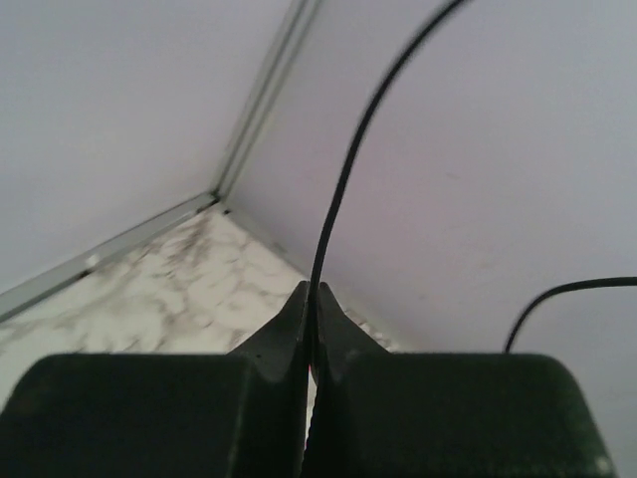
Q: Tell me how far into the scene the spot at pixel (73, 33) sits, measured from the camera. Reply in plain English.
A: The spot at pixel (73, 33) sits about 304 mm away.
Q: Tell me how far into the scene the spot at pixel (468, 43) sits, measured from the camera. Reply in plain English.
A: The spot at pixel (468, 43) sits about 512 mm away.
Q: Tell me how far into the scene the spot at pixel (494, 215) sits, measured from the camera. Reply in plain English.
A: The spot at pixel (494, 215) sits about 591 mm away.
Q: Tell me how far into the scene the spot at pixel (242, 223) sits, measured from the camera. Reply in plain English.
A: The spot at pixel (242, 223) sits about 700 mm away.
